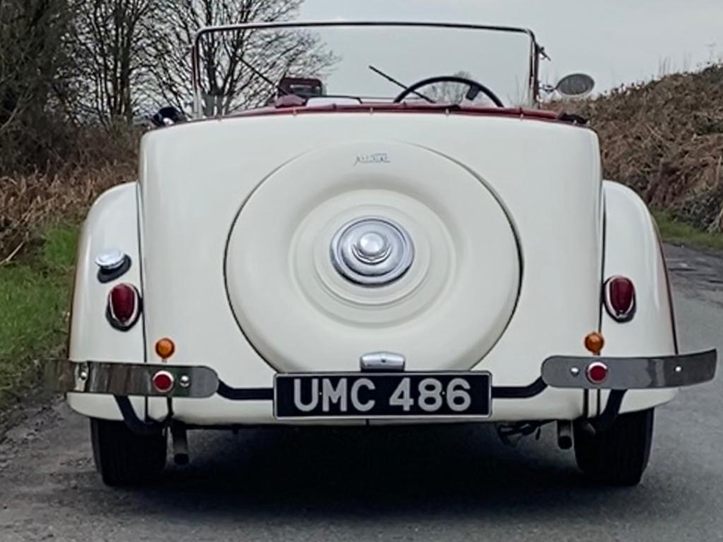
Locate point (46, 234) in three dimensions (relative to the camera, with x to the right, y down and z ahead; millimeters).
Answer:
(-2903, -333, 13602)

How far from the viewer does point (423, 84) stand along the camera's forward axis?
22.1 ft

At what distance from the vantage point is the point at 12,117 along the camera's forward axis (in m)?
21.3

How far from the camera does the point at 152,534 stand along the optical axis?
4668 mm

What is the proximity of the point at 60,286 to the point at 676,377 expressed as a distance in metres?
7.07

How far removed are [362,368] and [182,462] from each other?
0.83 meters

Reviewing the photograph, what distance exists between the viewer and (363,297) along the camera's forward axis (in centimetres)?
457

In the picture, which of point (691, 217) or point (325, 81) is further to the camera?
point (691, 217)

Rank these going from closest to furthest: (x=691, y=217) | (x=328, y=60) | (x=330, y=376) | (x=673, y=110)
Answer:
1. (x=330, y=376)
2. (x=328, y=60)
3. (x=691, y=217)
4. (x=673, y=110)

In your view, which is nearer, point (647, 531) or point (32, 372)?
point (647, 531)

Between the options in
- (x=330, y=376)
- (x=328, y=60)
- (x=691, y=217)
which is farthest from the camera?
(x=691, y=217)

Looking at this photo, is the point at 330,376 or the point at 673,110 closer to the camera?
the point at 330,376

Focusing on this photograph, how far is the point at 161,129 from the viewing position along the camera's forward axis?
485cm

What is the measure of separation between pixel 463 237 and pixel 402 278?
9.1 inches

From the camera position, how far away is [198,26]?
33438mm

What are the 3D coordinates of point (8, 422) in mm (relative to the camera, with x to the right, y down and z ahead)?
(-1593, 684, 6648)

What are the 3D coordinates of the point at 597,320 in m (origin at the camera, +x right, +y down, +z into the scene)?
(0.74, 0.15, 4.64)

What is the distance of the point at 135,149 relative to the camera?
26.2 meters

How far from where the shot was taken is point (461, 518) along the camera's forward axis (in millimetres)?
4859

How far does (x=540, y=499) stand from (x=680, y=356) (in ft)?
2.58

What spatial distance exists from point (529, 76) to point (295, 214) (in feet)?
8.67

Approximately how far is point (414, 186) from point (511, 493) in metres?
1.27

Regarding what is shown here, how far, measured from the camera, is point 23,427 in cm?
661
